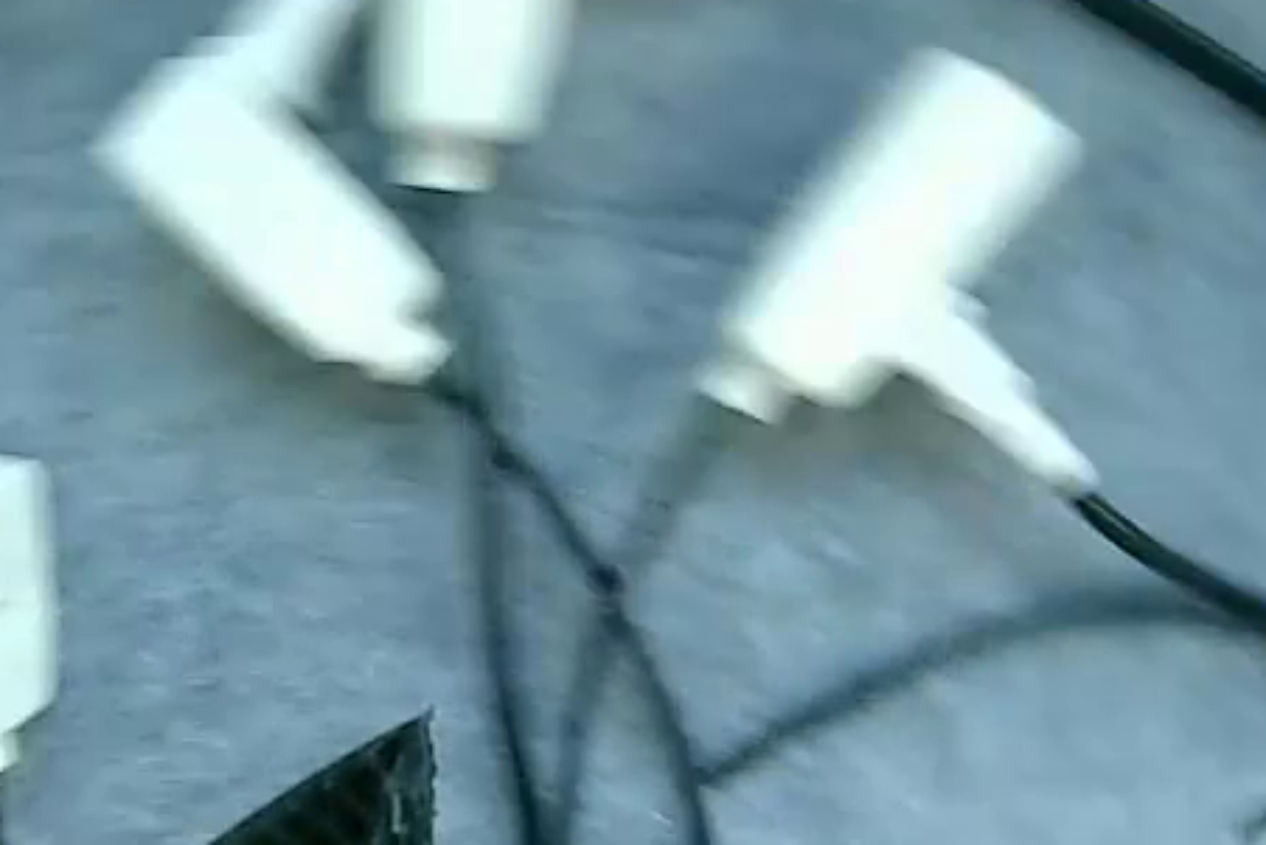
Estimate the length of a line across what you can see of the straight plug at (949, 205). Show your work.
Physical size ≈ 4.2 cm
Opposite edges: (911, 377), (981, 65)
Size in the image = √((981 − 911)² + (377 − 65)²) = 320 px
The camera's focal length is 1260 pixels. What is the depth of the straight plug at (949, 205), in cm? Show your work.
Depth = focal length × physical size / size in the image = 1260 × 4.2 / 320 = 16.5 cm
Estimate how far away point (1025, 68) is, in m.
0.193
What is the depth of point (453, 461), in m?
0.219
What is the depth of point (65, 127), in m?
0.208
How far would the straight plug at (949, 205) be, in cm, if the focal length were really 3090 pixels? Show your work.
Depth = focal length × physical size / size in the image = 3090 × 4.2 / 320 = 40.6 cm
